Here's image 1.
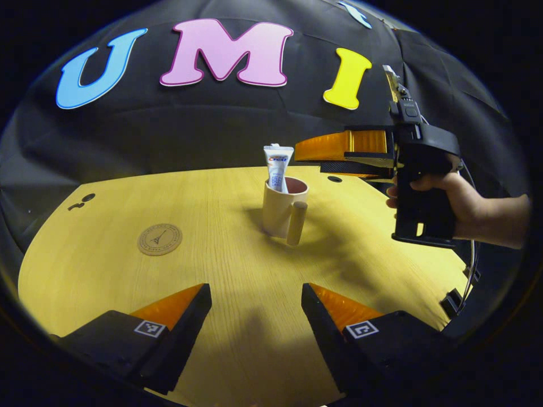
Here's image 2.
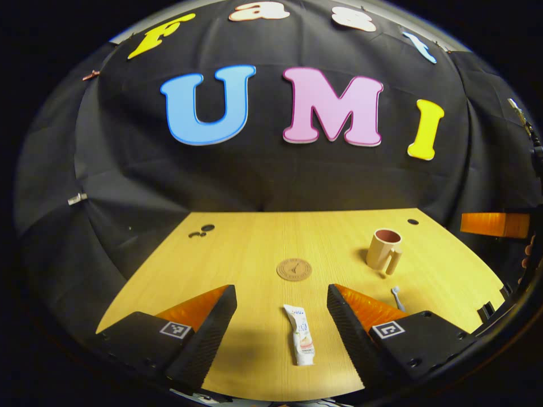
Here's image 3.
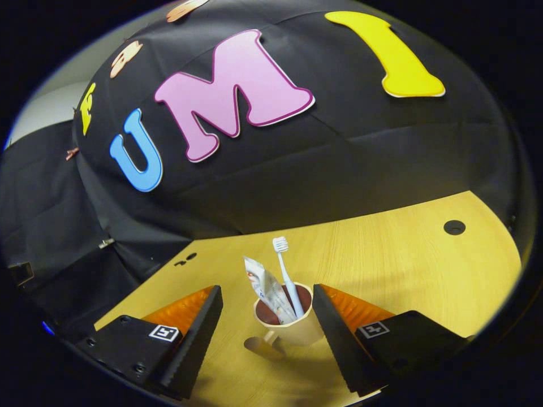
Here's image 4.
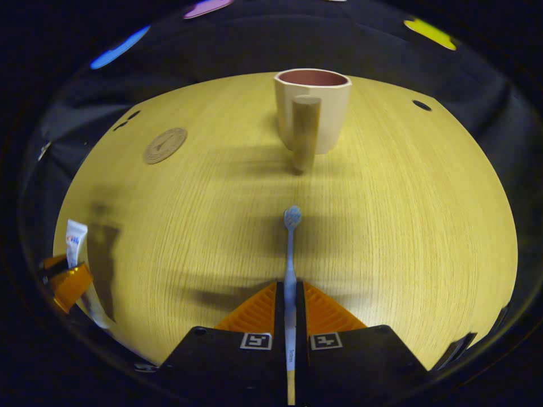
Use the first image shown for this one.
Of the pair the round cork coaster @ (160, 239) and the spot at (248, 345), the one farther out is the round cork coaster @ (160, 239).
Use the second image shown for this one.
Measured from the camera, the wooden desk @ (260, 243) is 54.6 centimetres away.
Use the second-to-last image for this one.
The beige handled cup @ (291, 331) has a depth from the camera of 15.0 centimetres.
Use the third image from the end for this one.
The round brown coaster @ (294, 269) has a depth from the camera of 43.1 centimetres.
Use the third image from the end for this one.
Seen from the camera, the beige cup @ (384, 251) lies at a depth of 36.7 centimetres.
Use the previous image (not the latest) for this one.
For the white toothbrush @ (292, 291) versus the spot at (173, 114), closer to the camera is the white toothbrush @ (292, 291).
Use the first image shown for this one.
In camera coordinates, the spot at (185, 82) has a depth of 33.9 centimetres.
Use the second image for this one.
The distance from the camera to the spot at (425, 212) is 67.1 centimetres.
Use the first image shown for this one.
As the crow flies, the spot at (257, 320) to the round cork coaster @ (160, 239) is 23.1 centimetres.
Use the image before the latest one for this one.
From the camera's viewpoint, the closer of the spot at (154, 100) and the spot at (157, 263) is the spot at (154, 100).
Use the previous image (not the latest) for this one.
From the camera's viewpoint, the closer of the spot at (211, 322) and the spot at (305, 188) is the spot at (211, 322).
